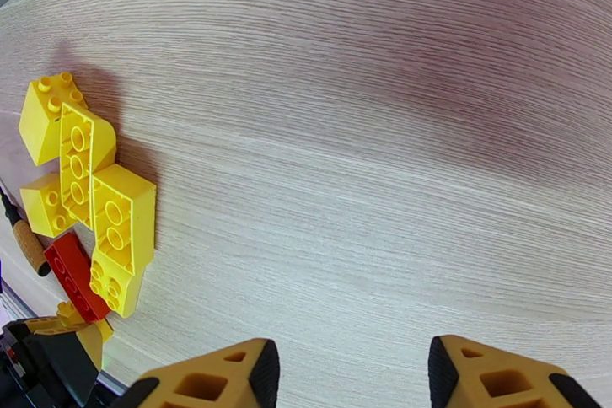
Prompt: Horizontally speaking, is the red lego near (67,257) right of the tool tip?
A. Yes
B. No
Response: B

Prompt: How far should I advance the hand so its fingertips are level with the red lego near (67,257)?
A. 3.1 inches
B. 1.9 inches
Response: A

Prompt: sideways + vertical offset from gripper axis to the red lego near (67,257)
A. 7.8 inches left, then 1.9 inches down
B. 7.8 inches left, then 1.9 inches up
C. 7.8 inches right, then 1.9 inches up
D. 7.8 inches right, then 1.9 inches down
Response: A

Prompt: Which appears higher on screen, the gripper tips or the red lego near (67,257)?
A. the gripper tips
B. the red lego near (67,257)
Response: B

